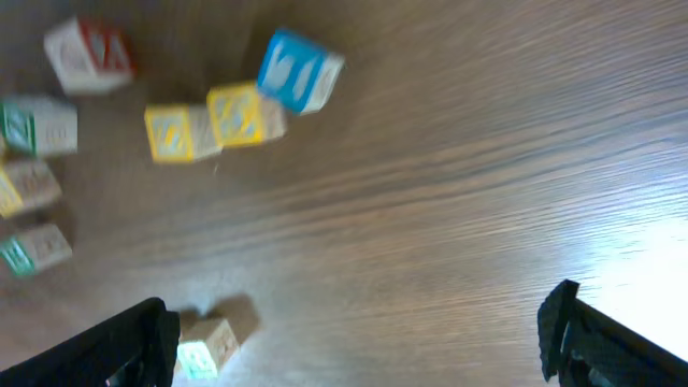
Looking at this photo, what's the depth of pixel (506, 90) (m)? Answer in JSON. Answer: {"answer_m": 0.183}
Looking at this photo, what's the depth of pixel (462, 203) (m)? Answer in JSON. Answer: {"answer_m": 0.205}
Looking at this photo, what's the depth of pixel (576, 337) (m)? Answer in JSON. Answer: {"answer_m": 0.070}
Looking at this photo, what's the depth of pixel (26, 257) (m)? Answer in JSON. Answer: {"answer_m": 0.282}
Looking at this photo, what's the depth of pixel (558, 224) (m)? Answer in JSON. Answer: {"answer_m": 0.193}
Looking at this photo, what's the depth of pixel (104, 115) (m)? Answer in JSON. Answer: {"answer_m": 0.259}
